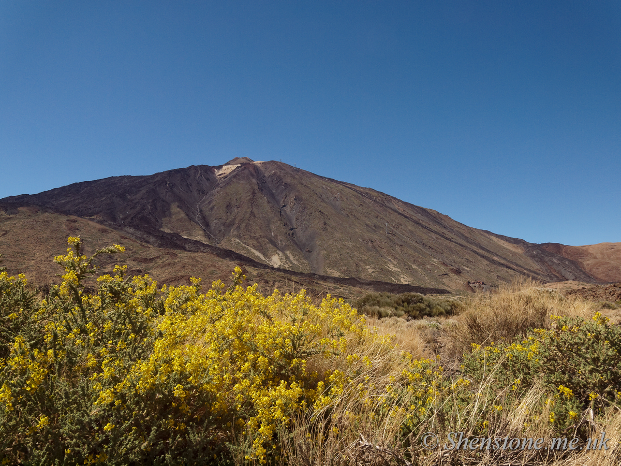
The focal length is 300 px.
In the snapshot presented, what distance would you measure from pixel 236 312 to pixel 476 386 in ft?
11.0

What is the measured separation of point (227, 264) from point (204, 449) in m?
20.6

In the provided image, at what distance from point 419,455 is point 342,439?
0.68 m

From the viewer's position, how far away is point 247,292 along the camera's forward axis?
5488 millimetres

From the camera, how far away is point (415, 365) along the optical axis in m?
3.80

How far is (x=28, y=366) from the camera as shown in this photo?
8.54 ft

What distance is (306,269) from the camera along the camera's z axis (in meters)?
57.2

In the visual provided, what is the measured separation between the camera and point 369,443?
2.27 metres

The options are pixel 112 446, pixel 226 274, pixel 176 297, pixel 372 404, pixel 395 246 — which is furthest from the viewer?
pixel 395 246

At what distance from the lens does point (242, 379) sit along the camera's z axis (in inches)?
123

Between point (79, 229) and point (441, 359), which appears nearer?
point (441, 359)

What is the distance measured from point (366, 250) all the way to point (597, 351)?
201 feet

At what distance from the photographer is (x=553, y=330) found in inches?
155

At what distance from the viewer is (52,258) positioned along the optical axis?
21562mm

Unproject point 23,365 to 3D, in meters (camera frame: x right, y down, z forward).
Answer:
(-2.50, 1.15, 2.60)

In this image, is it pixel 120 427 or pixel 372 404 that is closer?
pixel 120 427

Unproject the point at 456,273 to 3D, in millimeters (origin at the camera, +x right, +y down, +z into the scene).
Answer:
(31159, 8578, 63688)

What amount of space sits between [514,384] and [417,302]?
10.2 m

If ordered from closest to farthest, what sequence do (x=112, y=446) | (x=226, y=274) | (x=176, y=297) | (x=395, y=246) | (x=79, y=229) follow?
(x=112, y=446) < (x=176, y=297) < (x=226, y=274) < (x=79, y=229) < (x=395, y=246)

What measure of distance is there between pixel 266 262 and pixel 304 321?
5410 centimetres

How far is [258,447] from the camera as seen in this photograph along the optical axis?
7.82 ft

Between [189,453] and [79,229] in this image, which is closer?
[189,453]

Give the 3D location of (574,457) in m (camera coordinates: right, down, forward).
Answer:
(1.98, 1.68, 2.23)
